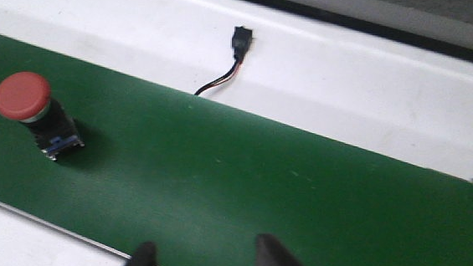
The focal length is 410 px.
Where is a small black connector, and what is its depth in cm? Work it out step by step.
Position in the image: (241, 40)
Edges: (235, 59), (245, 28)
Size in pixels = sqrt((245 - 235)^2 + (59 - 28)^2) = 33 px
Actual size ≈ 3.7 cm
Distance = focal length * actual size / size in pixels = 410 * 3.7 / 33 = 46.0 cm
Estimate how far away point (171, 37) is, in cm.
46.9
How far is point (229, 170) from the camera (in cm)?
32.9
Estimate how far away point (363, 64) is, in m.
0.439
